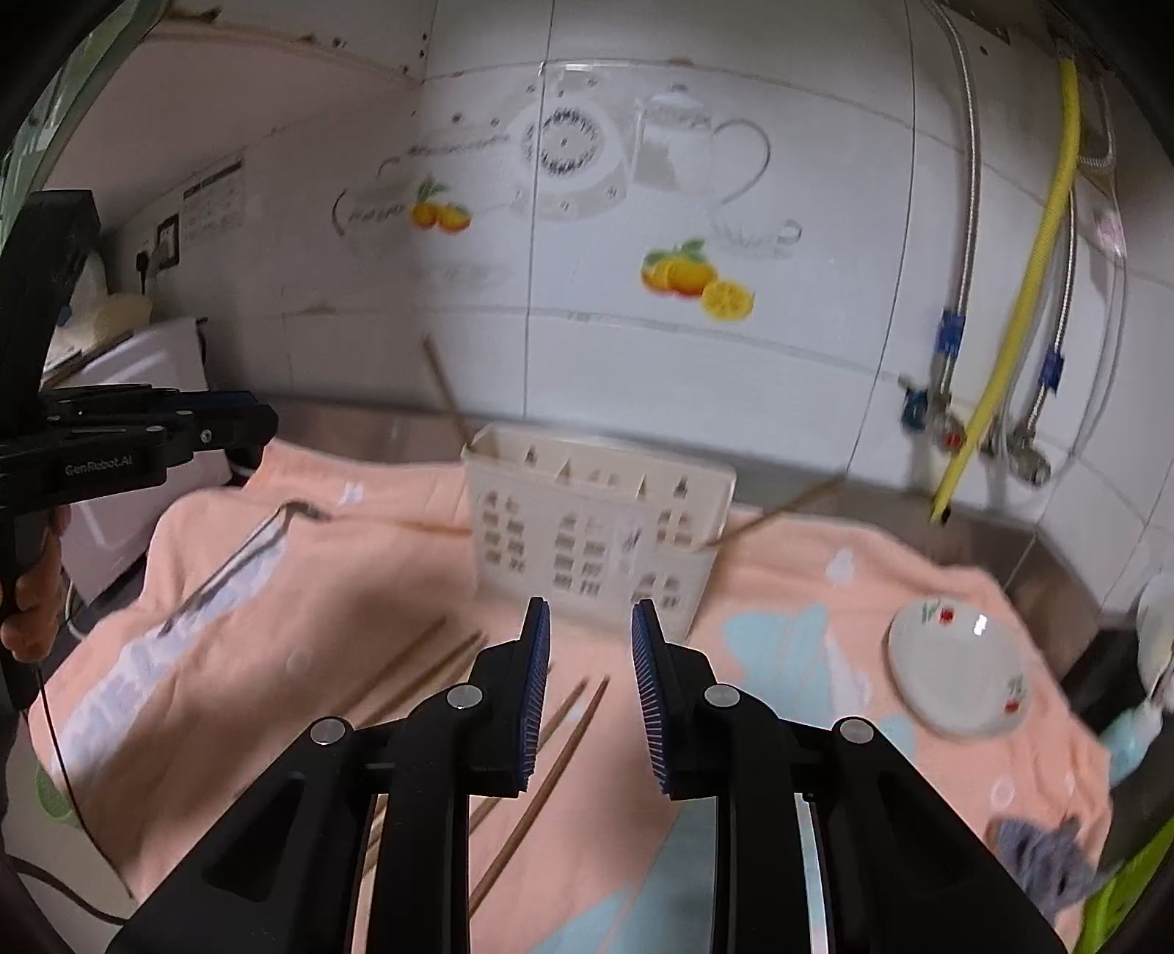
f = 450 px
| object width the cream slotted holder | 18.5 centimetres |
